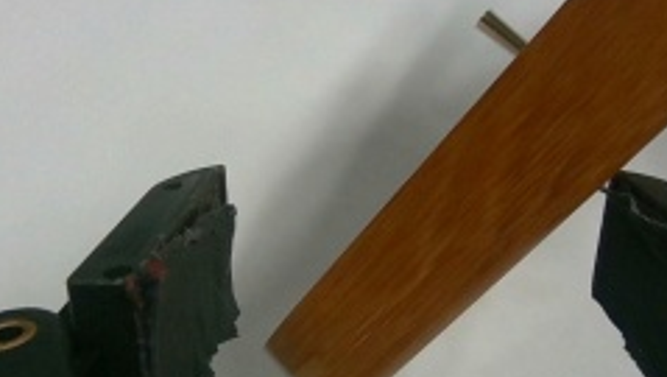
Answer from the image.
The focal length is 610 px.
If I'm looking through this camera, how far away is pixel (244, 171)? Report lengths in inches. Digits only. 9.5
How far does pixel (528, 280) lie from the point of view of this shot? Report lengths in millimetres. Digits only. 238
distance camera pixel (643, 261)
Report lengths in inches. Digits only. 3.4
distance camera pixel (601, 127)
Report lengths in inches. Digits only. 3.7
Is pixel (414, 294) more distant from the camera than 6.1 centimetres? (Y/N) Y.
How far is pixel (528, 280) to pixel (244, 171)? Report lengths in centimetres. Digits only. 12.1
